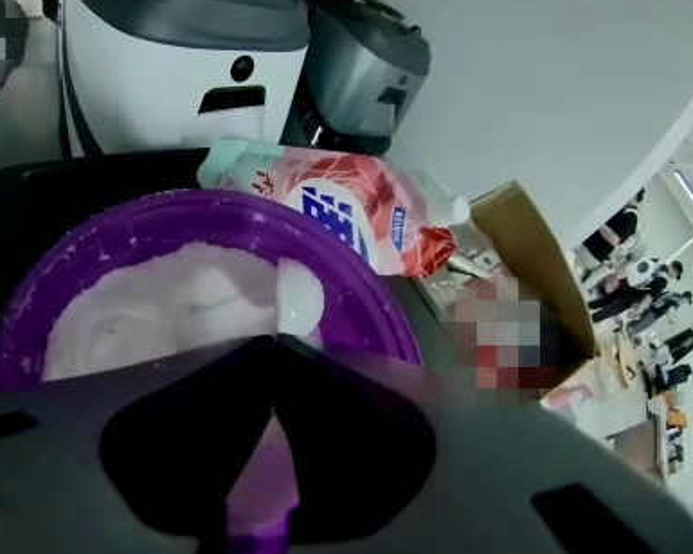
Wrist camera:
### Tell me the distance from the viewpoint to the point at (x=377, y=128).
~0.987 meters

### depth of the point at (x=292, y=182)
~0.227 meters

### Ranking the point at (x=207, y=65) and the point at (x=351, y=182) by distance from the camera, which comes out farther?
The point at (x=207, y=65)

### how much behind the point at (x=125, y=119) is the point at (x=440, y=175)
~0.844 meters

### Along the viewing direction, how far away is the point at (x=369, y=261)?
~0.262 meters

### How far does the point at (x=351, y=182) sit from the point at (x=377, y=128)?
~0.919 meters

